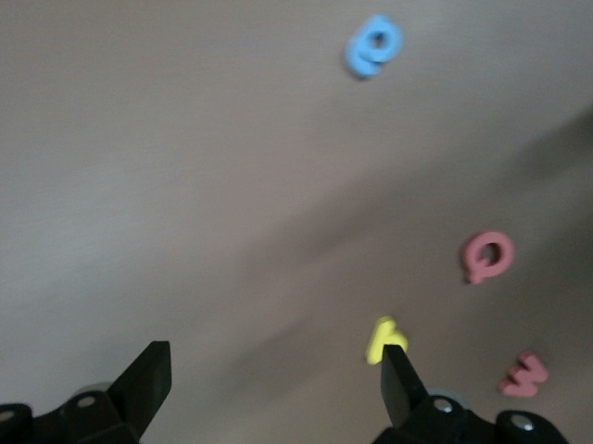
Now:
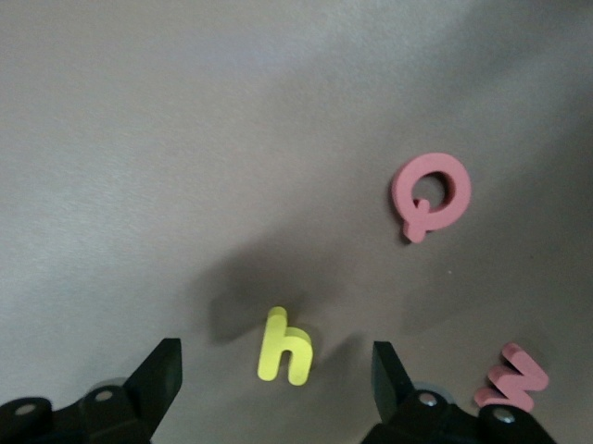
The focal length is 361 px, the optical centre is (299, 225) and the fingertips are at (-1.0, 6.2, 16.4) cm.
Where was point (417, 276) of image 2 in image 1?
[471, 304]
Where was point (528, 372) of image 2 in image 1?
[535, 369]
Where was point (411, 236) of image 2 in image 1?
[472, 279]
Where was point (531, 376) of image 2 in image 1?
[537, 372]
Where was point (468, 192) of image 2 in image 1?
[512, 256]
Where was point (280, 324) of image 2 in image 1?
[386, 327]
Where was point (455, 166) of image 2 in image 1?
[506, 240]
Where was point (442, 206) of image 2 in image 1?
[493, 263]
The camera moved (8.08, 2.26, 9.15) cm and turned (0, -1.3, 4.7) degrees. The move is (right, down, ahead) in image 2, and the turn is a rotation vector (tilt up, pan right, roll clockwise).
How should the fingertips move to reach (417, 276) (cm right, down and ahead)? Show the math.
Match in image 1: (471, 304)
Lens distortion: small
Without the rotation = (471, 304) rotated by (0, 1.3, -4.7) degrees = (487, 290)
Shift in x = 487 - 417 = 70 px
Pixels from centre = 487 - 299 = 188 px
Depth = (focal length * move right - pixels from centre * move ahead) / shift = (361 * 8.08 - 188 * 9.15) / 70 = (2916.88 - 1720.2) / 70 = 1196.68 / 70 = 17.1 cm
Right of the camera = (x - centre x) * depth / focal length = (417 - 299) * 17.1 / 361 = 5.6 cm
Down from the camera = (y - centre y) * depth / focal length = (276 - 225) * 17.1 / 361 = 2.4 cm
From the fingertips = (right, down, depth) - fingertips = (5.6, 2.4, 17.1) - (-1.0, 6.2, 16.4) = (6.6, -3.8, 0.7) cm
Is that point where the fingertips would close? no
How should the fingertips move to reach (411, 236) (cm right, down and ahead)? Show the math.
Match in image 1: (472, 279)
Lens distortion: small
Without the rotation = (472, 279) rotated by (0, 1.3, -4.7) degrees = (486, 265)
Shift in x = 486 - 411 = 75 px
Pixels from centre = 486 - 299 = 187 px
Depth = (focal length * move right - pixels from centre * move ahead) / shift = (361 * 8.08 - 187 * 9.15) / 75 = (2916.88 - 1711.05) / 75 = 1205.83 / 75 = 16.1 cm
Right of the camera = (x - centre x) * depth / focal length = (411 - 299) * 16.1 / 361 = 5.0 cm
Down from the camera = (y - centre y) * depth / focal length = (236 - 225) * 16.1 / 361 = 0.5 cm
From the fingertips = (right, down, depth) - fingertips = (5.0, 0.5, 16.1) - (-1.0, 6.2, 16.4) = (6.0, -5.7, -0.3) cm
Is that point where the fingertips would close? no
